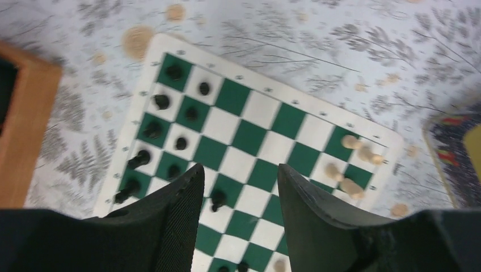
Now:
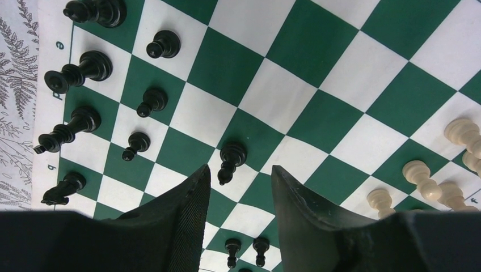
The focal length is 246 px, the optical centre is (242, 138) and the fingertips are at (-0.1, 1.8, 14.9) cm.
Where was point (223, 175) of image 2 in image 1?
[213, 207]
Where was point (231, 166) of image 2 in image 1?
[217, 203]
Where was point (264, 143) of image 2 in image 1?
[234, 191]
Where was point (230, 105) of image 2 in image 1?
[214, 171]
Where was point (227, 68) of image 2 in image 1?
[211, 152]
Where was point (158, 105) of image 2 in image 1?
[176, 174]
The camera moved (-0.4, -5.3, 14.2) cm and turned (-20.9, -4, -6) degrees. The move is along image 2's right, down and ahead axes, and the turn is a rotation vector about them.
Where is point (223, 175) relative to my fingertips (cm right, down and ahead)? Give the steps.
Same point in image 1: (213, 207)
Lens distortion: small
Without the rotation = (213, 207) rotated by (20.9, 4, 6) degrees = (229, 113)
Shift in y = 113 − 175 = -62 px
Pixels from centre = 113 − 138 = -25 px
Depth = (focal length × move down − pixels from centre × move ahead) ÷ shift = (246 × (-5.3) − (-25) × 14.2) ÷ (-62) = (-1303.8 − (-355)) ÷ (-62) = -948.8 ÷ (-62) = 15.3 cm
Right of the camera = (x − centre x) × depth ÷ focal length = (223 − 242) × 15.3 ÷ 246 = -1.2 cm
Down from the camera = (y − centre y) × depth ÷ focal length = (175 − 138) × 15.3 ÷ 246 = 2.3 cm
Offset = (right, down, depth) − fingertips = (-1.2, 2.3, 15.3) − (-0.1, 1.8, 14.9) = (-1.1, 0.5, 0.4) cm
Would closing now pinch that exact spot? yes
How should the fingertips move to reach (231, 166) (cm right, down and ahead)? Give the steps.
Same point in image 1: (217, 203)
Lens distortion: small
Without the rotation = (217, 203) rotated by (20.9, 4, 6) degrees = (233, 110)
Shift in y = 110 − 166 = -56 px
Pixels from centre = 110 − 138 = -28 px
Depth = (focal length × move down − pixels from centre × move ahead) ÷ shift = (246 × (-5.3) − (-28) × 14.2) ÷ (-56) = (-1303.8 − (-397.6)) ÷ (-56) = -906.2 ÷ (-56) = 16.2 cm
Right of the camera = (x − centre x) × depth ÷ focal length = (231 − 242) × 16.2 ÷ 246 = -0.7 cm
Down from the camera = (y − centre y) × depth ÷ focal length = (166 − 138) × 16.2 ÷ 246 = 1.8 cm
Offset = (right, down, depth) − fingertips = (-0.7, 1.8, 16.2) − (-0.1, 1.8, 14.9) = (-0.6, 0.0, 1.3) cm
Would closing now pinch that exact spot? maybe
